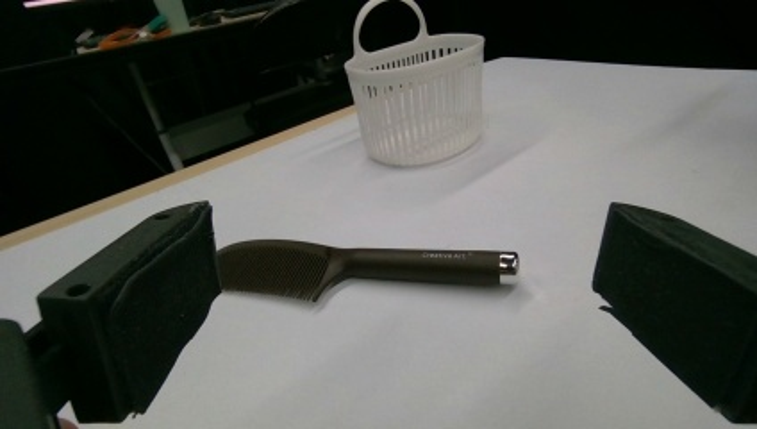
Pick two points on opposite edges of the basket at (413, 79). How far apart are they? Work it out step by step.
Real size ≈ 12.1 cm
Edge pixels: (350, 83), (481, 83)
Apparent size = 481 - 350 = 131 px
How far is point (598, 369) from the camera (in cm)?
17.4
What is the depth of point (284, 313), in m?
0.23
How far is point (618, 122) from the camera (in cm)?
39.5
